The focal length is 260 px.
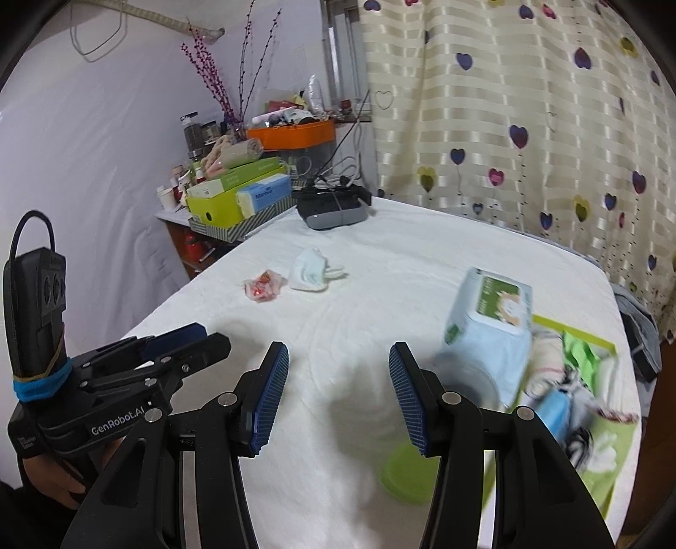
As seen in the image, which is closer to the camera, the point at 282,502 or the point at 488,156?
the point at 282,502

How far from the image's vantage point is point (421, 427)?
0.223 feet

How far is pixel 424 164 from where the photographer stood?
621 mm

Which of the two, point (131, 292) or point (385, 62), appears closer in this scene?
point (385, 62)

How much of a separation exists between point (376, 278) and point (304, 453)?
265mm

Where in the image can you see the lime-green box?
(609, 456)

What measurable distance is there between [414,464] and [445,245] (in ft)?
1.258

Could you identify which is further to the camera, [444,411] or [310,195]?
[310,195]

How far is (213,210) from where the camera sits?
566 mm

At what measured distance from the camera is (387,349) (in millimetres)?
287

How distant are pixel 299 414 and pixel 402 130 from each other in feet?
2.137

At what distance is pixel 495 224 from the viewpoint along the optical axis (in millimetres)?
637

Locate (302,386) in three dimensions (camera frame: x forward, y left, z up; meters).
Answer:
(0.259, 0.036, -0.110)

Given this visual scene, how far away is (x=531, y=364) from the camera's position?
201mm

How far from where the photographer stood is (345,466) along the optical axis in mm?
189

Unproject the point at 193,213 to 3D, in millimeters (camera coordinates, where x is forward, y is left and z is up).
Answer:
(622, 392, 191)

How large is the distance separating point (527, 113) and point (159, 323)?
0.903m

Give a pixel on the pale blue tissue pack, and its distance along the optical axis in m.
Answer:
(486,321), 0.213 m

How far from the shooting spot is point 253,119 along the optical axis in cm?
72.8
